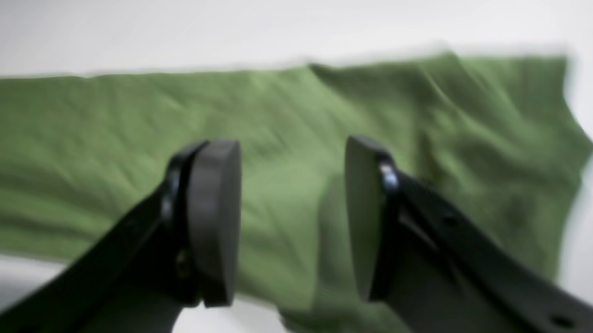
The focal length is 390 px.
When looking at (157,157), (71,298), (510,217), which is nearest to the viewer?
(71,298)

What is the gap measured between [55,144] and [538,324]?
385 mm

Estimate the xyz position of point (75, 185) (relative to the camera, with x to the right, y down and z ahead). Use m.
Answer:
(-0.174, 0.015, 0.304)

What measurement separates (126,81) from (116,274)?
321 millimetres

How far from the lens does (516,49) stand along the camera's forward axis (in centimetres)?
26.8

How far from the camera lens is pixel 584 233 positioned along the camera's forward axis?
21.6 cm

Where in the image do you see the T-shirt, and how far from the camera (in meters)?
(114, 138), 0.330 meters

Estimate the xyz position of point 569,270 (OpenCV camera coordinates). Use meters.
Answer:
(0.146, 0.056, 0.210)

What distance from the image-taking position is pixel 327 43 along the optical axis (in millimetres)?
311

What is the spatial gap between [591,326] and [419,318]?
0.111 feet

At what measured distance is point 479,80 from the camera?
0.784 ft

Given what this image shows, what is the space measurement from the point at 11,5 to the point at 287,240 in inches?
17.86

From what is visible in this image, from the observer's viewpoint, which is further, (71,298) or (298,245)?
(298,245)

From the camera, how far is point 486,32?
10.98 inches

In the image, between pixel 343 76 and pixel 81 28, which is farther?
pixel 81 28

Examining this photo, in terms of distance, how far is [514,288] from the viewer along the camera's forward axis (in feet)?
0.20

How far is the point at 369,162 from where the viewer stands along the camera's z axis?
96 millimetres

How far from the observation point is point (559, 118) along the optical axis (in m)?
0.22
